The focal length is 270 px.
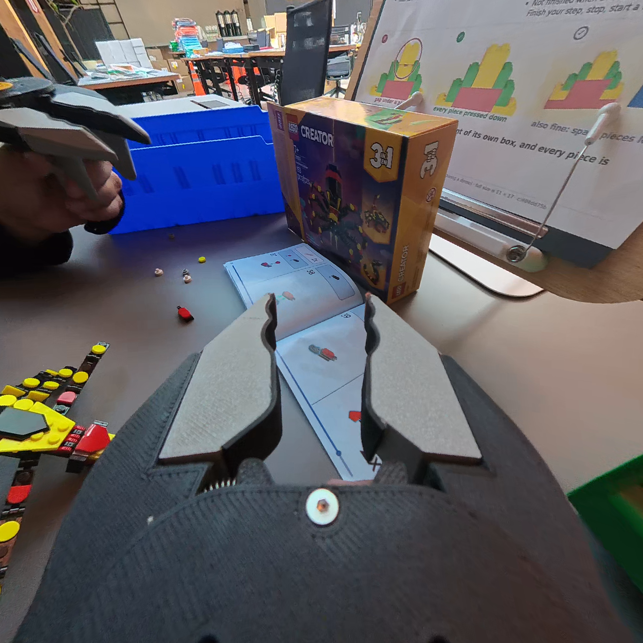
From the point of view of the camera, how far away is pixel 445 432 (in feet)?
0.222

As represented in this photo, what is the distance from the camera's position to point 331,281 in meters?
0.266

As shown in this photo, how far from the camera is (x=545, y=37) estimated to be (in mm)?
181

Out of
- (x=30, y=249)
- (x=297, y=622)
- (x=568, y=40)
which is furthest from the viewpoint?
(x=30, y=249)

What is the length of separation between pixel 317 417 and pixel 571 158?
0.788ft

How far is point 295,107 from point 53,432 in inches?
11.79

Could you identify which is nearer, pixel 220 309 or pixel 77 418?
pixel 77 418

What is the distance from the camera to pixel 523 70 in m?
0.191

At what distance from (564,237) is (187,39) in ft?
23.644

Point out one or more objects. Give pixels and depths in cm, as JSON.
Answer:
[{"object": "lego set box", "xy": [358, 195], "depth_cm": 21.6}, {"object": "propped poster board", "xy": [521, 104], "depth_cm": 19.4}, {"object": "blue bin", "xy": [202, 163], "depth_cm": 33.6}, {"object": "yellow round stud", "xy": [202, 259], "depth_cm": 33.1}]

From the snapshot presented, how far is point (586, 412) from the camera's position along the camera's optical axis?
181mm

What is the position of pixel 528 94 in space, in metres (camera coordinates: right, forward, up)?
(0.146, 0.190, 0.160)

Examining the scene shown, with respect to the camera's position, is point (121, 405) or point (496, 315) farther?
point (496, 315)

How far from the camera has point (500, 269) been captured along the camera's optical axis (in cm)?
28.4

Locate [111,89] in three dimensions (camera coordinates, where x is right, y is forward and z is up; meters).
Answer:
(-1.693, 2.174, 1.871)

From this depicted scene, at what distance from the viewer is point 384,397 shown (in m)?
0.077

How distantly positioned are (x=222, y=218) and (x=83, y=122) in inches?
7.26

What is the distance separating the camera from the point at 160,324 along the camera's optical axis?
10.26 inches
